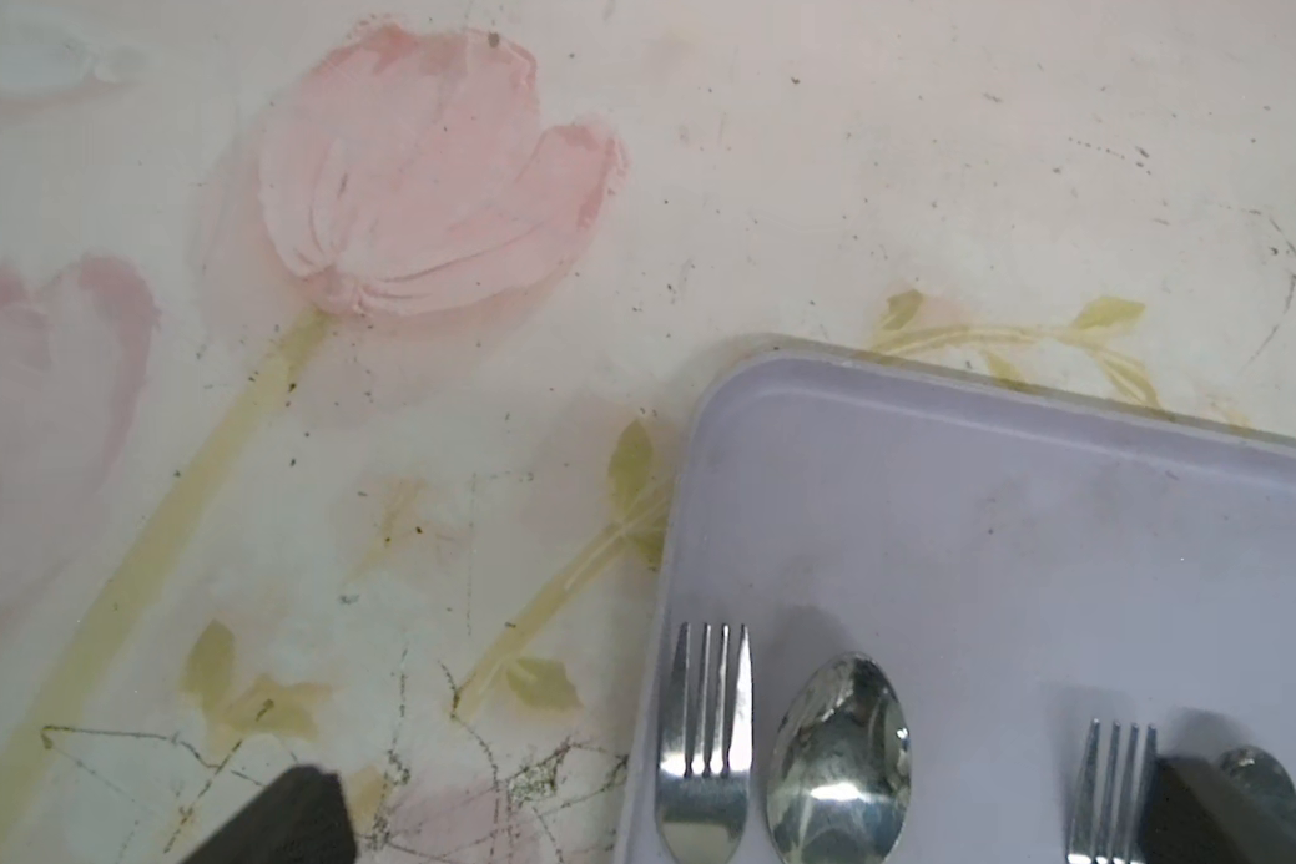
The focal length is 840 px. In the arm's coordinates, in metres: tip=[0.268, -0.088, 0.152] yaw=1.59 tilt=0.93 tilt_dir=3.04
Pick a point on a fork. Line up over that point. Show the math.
Fork: at (706, 688)
Spot straight below the gripper: (668, 790)
Gap right in the picture ≈ 0.008 m
Gap up in the picture ≈ 0.022 m
Picture right, in the arm's axes = (cos(yaw), sin(yaw)) = (cos(1.59), sin(1.59)) = (-0.019, 1.000)
Picture up, in the arm's axes = (-sin(yaw), cos(yaw)) = (-1.000, -0.019)
Move = gap right · picture right + gap up · picture up = 0.008 · (-0.019, 1.000) + 0.022 · (-1.000, -0.019) = (-0.022, 0.008) m
New position = tip + move = (0.268, -0.088) + (-0.022, 0.008) = (0.246, -0.080) m
Distance to move = √((-0.022)² + 0.008²) = 0.023 m
Lined up already (within 0.02 m)? 0.023 ≥ 0.02, so no
